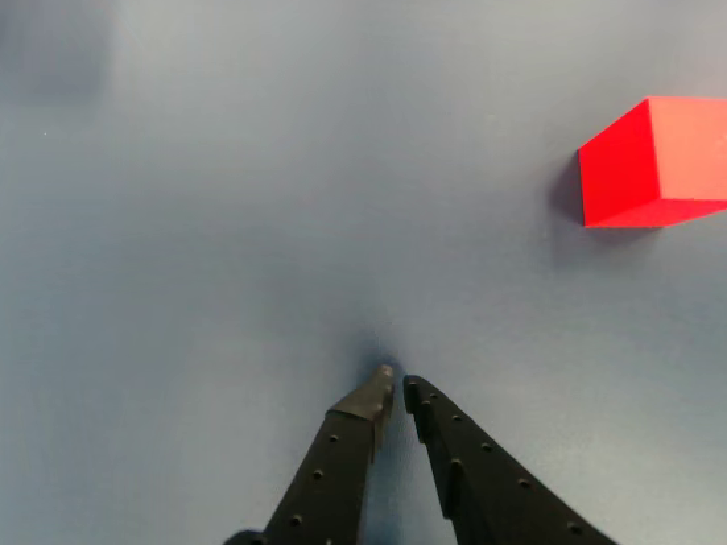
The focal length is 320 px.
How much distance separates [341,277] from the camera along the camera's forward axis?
0.145 metres

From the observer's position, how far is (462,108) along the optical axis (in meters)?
0.155

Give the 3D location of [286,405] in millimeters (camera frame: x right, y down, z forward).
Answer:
(-33, 58, 137)

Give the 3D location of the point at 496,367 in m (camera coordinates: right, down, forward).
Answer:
(0.056, 0.041, 0.140)

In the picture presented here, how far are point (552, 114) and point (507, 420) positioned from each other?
13.7cm

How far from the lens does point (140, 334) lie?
0.143 m

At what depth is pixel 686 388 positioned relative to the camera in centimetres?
13.8

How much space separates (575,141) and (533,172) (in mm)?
24

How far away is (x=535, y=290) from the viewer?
0.144 m

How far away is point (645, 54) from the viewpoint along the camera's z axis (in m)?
0.157

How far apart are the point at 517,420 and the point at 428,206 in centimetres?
9.8

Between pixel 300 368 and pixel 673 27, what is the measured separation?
23.5 centimetres

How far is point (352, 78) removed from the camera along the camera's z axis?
0.157 m

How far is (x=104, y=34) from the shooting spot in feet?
0.523
